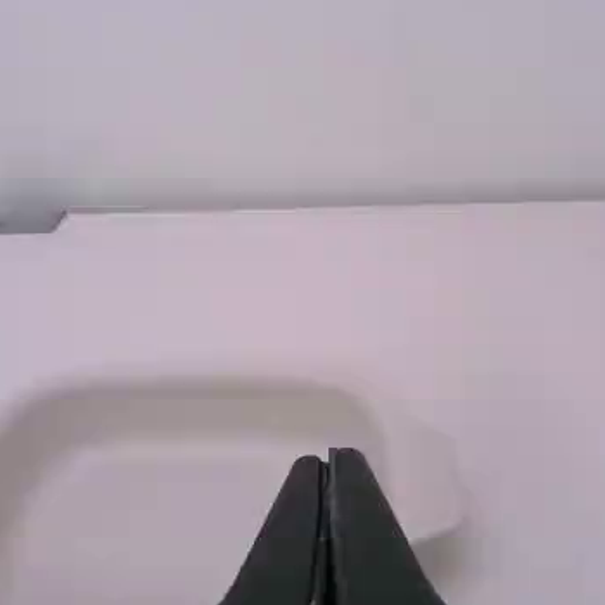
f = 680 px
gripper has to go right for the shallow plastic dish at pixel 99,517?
no
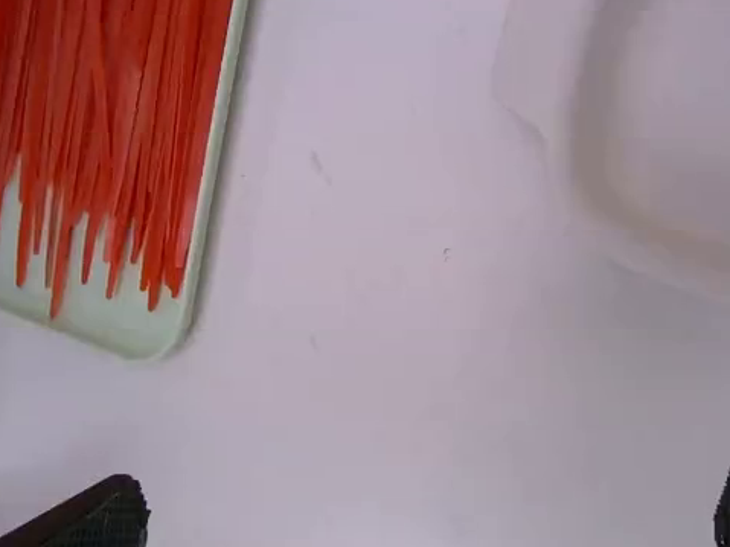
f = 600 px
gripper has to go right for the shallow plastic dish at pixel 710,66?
yes
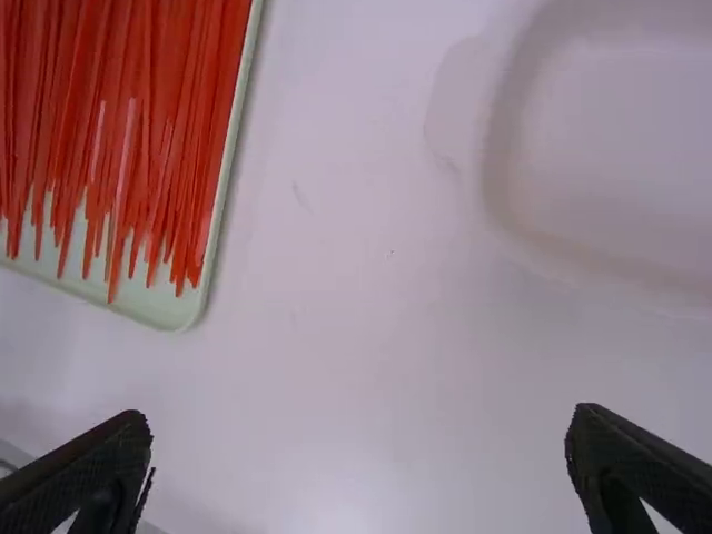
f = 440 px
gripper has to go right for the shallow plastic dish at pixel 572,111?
yes
